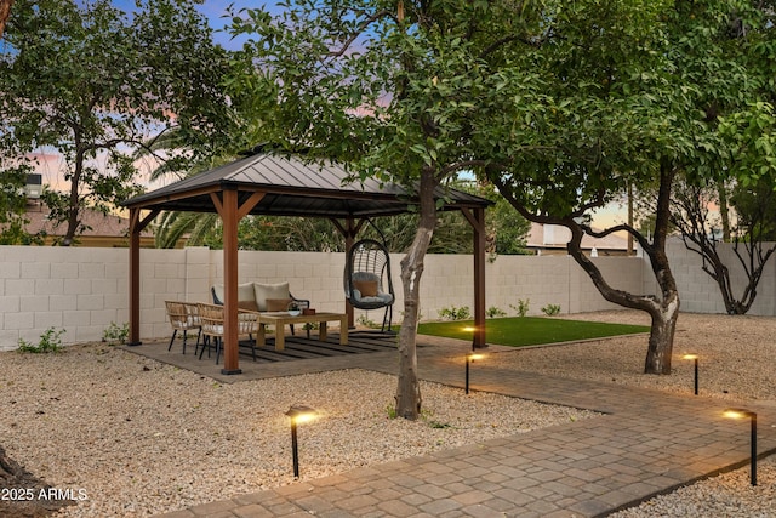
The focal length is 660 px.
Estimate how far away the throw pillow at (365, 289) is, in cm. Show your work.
Endpoints: (354, 287), (377, 287)
True size ≈ 38.0 cm
Size in pixels = 377 − 354 = 23 px
Depth = focal length × true size / size in pixels = 660 × 38.0 / 23 = 1090.4 cm
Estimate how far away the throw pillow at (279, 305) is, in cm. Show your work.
Endpoints: (265, 304), (292, 304)
True size ≈ 39.6 cm
Size in pixels = 292 − 265 = 27 px
Depth = focal length × true size / size in pixels = 660 × 39.6 / 27 = 968.0 cm
